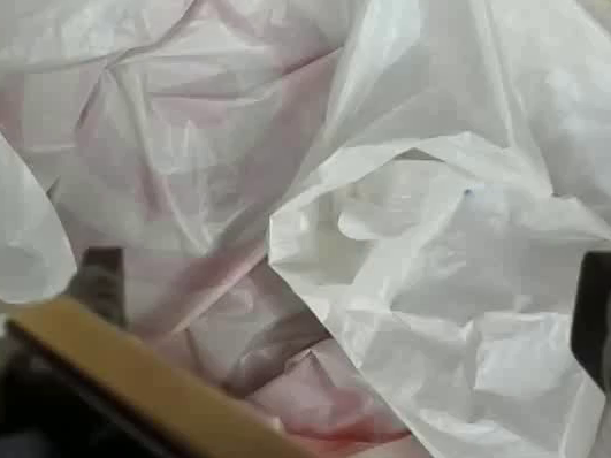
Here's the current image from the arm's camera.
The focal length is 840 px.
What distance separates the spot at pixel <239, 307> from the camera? 41.9 cm
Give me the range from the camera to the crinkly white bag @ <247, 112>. 37.3 cm
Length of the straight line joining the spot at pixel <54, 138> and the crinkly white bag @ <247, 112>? 8.6 cm
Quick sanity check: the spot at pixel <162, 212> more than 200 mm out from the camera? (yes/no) yes
